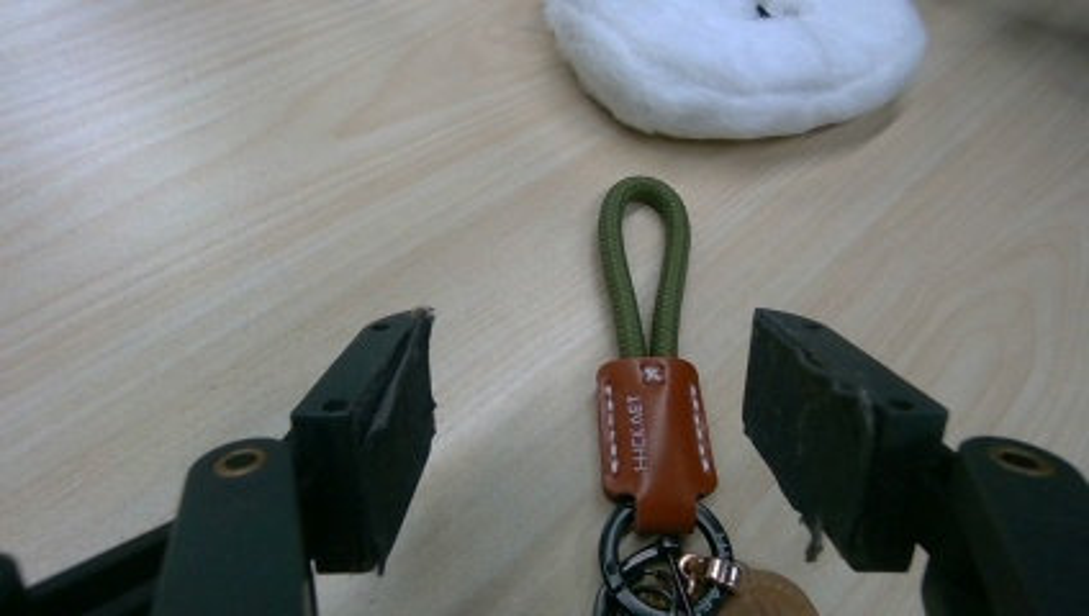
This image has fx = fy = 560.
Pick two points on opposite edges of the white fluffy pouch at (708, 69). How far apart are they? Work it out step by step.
True span ≈ 12.6 cm
Endpoints: (574, 69), (915, 69)
Span in the image = 915 − 574 = 341 px
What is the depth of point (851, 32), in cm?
19.5
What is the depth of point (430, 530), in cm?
11.9
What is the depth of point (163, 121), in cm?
17.1
